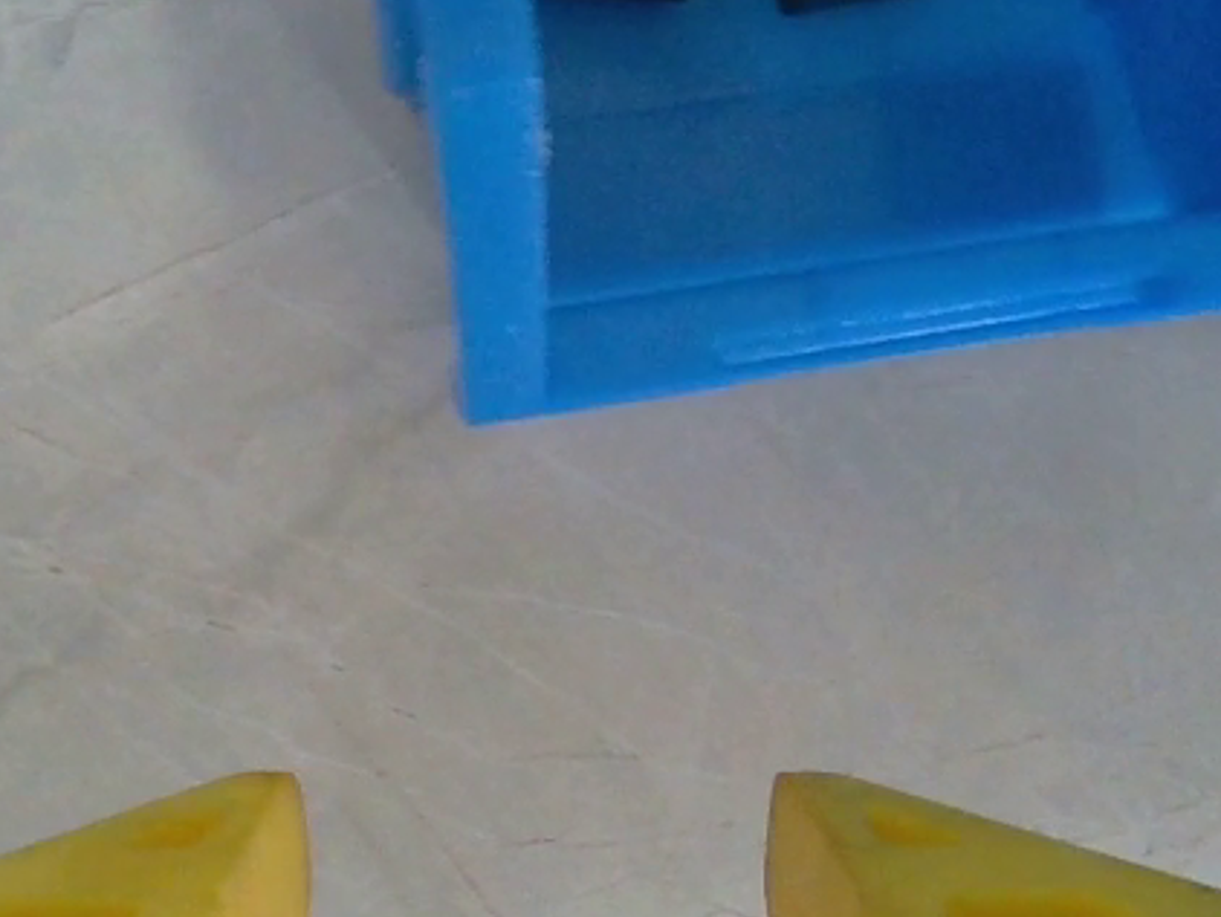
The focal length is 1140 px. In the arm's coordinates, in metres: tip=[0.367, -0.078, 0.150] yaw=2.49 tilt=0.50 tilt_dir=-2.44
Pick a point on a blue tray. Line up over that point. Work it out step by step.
Blue tray: pixel (1184, 96)
Going straight down, the gripper lands at: (455, 612)
Error right in the image ~ 0.136 m
Error up in the image ~ 0.097 m
Image right, in the arm's axes = (cos(yaw), sin(yaw)) = (cos(2.49), sin(2.49)) = (-0.795, 0.606)
Image up, in the arm's axes = (-sin(yaw), cos(yaw)) = (-0.606, -0.795)
Move = error right * image right + error up * image up = 0.136 * (-0.795, 0.606) + 0.097 * (-0.606, -0.795) = (-0.167, 0.005) m
Goal = tip + move = (0.367, -0.078) + (-0.167, 0.005) = (0.200, -0.073) m
Length of the move = sqrt((-0.167)**2 + 0.005**2) = 0.167 m
Lined up before the move (within 0.02 m)? 0.167 >= 0.02, so no
